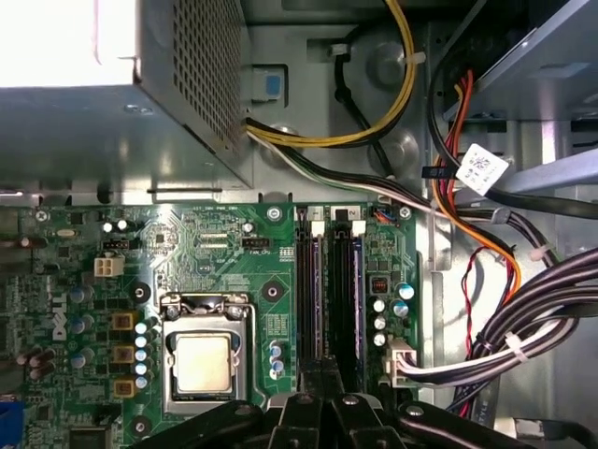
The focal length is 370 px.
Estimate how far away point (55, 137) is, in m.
0.101
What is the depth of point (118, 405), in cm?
20.4
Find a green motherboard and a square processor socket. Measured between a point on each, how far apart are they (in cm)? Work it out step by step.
Green motherboard: pixel (127, 298), depth ≈ 20.6 cm
Square processor socket: pixel (202, 369), depth ≈ 20.0 cm
Gap across the image ≈ 5.7 cm
Depth gap = 20.6 - 20.0 = 0.6 cm
Total distance = √(gap across the image² + depth gap²) = √(5.7² + 0.6²) = 5.7 cm
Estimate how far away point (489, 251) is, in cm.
22.1
